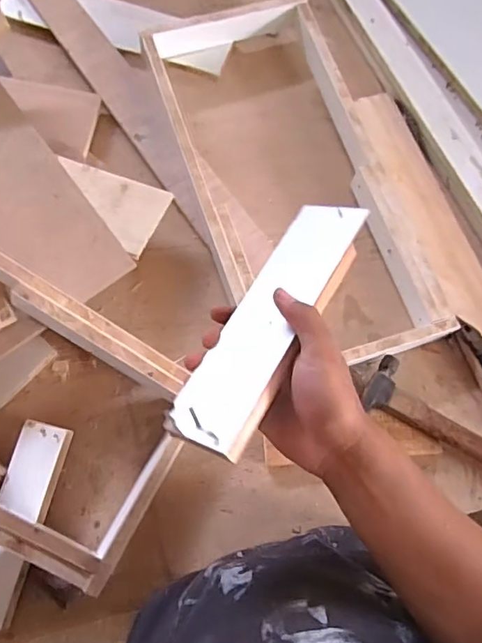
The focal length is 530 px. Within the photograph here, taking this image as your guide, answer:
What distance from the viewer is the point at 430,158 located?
845 mm

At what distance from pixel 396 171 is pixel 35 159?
1.740 ft

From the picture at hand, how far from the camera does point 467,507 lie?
2.269 ft

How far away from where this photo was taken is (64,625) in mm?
619

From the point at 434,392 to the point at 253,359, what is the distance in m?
0.431

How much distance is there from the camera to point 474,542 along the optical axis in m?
0.374

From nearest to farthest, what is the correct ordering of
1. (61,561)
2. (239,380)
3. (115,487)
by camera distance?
(239,380)
(61,561)
(115,487)

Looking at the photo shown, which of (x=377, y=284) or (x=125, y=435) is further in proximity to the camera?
(x=377, y=284)

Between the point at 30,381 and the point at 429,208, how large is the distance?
0.632 metres

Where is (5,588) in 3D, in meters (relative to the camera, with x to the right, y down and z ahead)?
(-0.278, 0.315, 0.595)

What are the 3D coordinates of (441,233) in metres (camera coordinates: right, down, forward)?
(0.294, -0.129, 0.798)

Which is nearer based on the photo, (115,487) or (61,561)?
(61,561)

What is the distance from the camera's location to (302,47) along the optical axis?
0.903 metres

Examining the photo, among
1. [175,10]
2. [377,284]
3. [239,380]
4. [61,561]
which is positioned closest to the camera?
[239,380]

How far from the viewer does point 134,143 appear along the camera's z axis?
32.99 inches

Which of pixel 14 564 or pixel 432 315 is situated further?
pixel 432 315

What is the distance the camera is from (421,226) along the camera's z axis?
2.645 feet

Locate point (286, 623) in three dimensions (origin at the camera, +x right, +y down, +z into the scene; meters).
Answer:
(0.034, 0.223, 0.380)

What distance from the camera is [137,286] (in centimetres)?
77.2

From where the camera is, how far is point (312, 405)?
1.253ft

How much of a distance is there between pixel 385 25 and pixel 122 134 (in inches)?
18.32

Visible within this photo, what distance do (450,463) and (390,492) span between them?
36.8 centimetres

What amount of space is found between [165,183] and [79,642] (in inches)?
43.46
